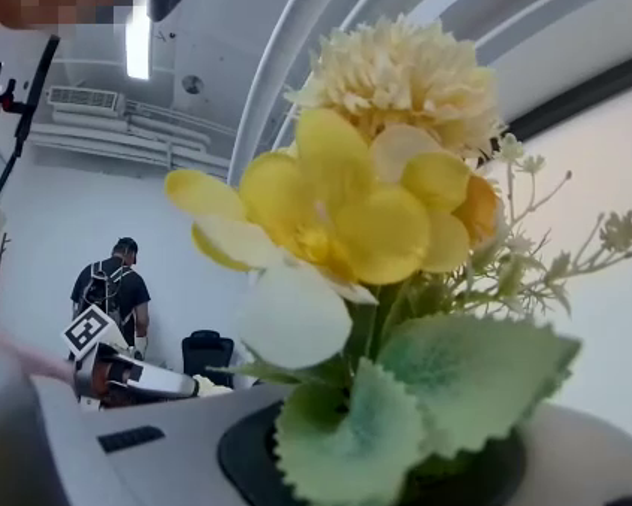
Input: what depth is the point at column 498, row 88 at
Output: 0.47 metres.
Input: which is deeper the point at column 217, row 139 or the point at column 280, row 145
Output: The point at column 217, row 139 is further.
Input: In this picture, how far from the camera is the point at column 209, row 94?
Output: Roughly 1.96 metres.
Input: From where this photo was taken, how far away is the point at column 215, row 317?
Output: The depth is 2.22 metres.
